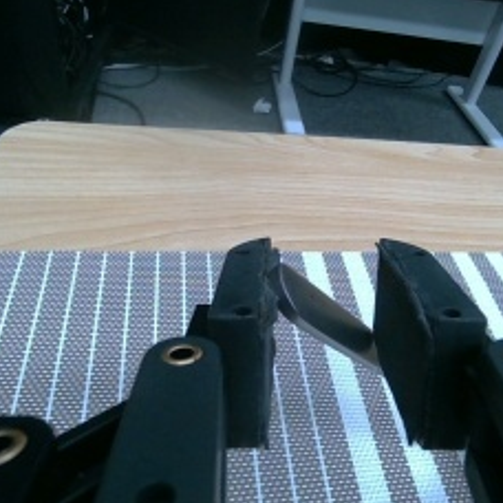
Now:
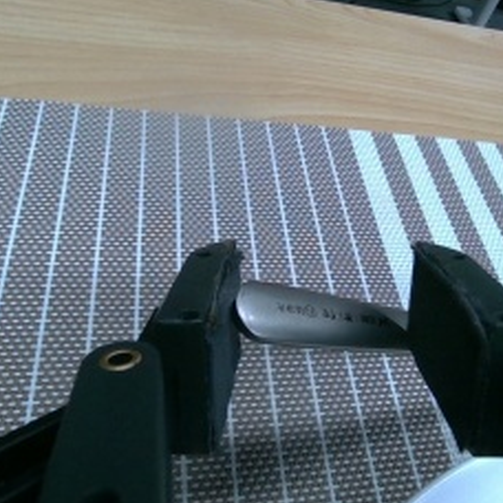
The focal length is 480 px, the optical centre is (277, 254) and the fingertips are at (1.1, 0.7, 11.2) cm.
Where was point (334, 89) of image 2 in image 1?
[292, 216]
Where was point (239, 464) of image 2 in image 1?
out of view
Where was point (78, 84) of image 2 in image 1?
[80, 233]
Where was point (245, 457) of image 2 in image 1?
out of view
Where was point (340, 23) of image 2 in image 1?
[301, 153]
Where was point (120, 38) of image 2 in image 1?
[115, 189]
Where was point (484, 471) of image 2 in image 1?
out of view
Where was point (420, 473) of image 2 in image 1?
out of view
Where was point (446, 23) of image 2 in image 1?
[397, 142]
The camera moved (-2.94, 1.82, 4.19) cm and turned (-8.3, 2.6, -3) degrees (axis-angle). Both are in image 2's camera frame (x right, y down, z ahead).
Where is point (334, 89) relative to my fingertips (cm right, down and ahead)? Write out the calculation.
Match in image 1: (292, 216)
Lens distortion: small
Corrected for the turn = (292, 216) rotated by (8.3, -2.6, 3) degrees = (274, 145)
Parallax in x = 274 - 334 = -60 px
Pixels from centre = 274 - 277 = -3 px
Depth = (focal length · move right - pixels from centre · move ahead) / parallax = (480 · (-2.94) - (-3) · 4.19) / (-60) = (-1411.2 - (-12.57)) / (-60) = -1398.63 / (-60) = 23.3 cm
Right of the camera = (x - centre x) · depth / focal length = (334 - 277) · 23.3 / 480 = 2.8 cm
Down from the camera = (y - centre y) · depth / focal length = (89 - 254) · 23.3 / 480 = -8.0 cm
From the fingertips = (right, down, depth) - fingertips = (2.8, -8.0, 23.3) - (1.1, 0.7, 11.2) = (1.7, -8.7, 12.1) cm
Between the fingers? no
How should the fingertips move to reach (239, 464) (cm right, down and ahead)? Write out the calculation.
Match in image 1: out of view, so can't triangulate
Estimated depth ≈ 12.5 cm
Right of the camera = (x - centre x) · depth / focal length = (239 - 277) · 12.5 / 480 = -1.0 cm
Down from the camera = (y - centre y) · depth / focal length = (464 - 254) · 12.5 / 480 = 5.5 cm
From the fingertips = (right, down, depth) - fingertips = (-1.0, 5.5, 12.5) - (1.1, 0.7, 11.2) = (-2.1, 4.8, 1.3) cm
Between the fingers? no
